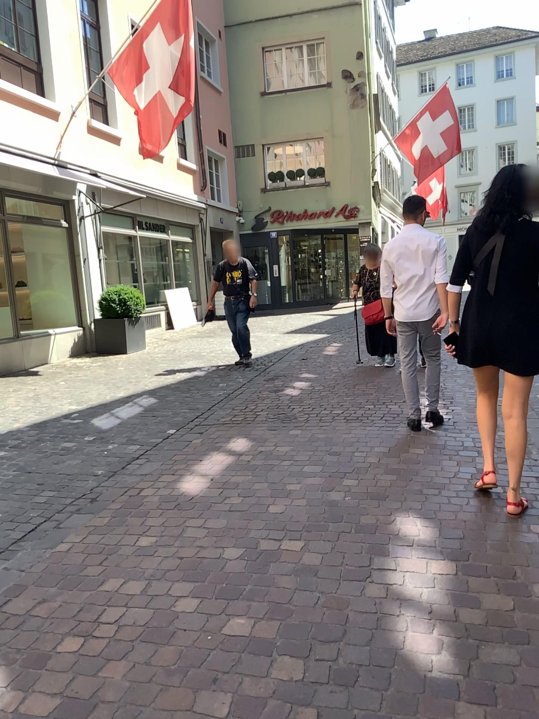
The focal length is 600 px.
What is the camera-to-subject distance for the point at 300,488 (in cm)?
353

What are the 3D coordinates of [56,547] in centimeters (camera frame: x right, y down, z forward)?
(-107, 95, 298)

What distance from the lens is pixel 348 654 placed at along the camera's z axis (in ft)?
6.61

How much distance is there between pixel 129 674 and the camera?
6.53 ft

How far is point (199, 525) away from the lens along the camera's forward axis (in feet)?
10.2

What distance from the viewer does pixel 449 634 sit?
2104 mm

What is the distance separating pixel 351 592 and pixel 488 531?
0.88 metres

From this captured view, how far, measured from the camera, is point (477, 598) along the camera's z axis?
2.32 meters

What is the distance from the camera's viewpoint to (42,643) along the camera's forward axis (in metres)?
2.20

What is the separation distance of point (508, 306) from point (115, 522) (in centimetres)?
231

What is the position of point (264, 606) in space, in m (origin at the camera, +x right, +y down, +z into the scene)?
(-0.03, 0.97, 2.33)

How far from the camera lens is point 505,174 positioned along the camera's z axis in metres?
2.80

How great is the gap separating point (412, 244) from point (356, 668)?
3.18 metres

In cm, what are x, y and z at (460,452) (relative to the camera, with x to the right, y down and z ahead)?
(128, 64, 405)

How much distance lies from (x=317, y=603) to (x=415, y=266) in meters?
2.79

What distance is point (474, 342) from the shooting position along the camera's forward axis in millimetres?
3018

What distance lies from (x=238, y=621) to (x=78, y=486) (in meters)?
1.97

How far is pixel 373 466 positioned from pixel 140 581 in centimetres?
178

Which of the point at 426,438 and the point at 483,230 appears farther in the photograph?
the point at 426,438

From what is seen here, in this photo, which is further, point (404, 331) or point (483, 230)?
point (404, 331)
